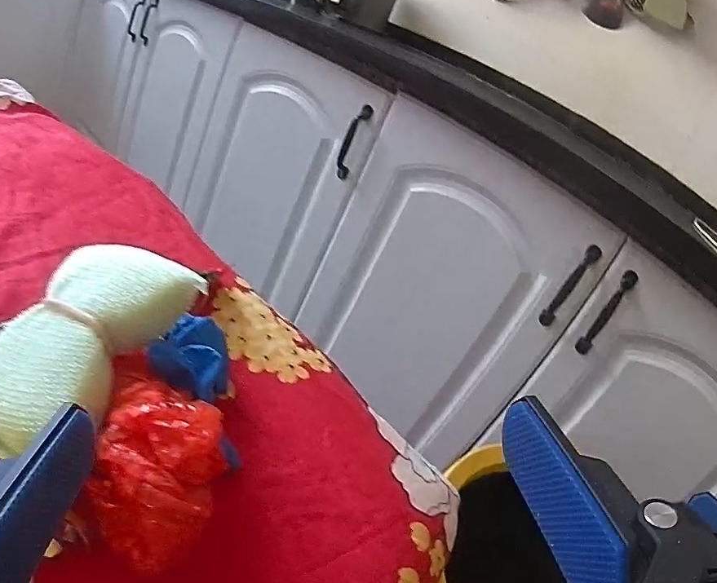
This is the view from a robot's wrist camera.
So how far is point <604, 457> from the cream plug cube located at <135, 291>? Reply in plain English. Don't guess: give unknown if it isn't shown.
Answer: unknown
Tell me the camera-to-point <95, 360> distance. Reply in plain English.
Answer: Point <95, 360> sits about 19.4 centimeters away.
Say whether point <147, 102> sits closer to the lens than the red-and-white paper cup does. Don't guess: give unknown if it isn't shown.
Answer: unknown
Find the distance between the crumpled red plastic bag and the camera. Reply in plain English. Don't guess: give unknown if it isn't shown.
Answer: 16.8 centimeters, roughly.
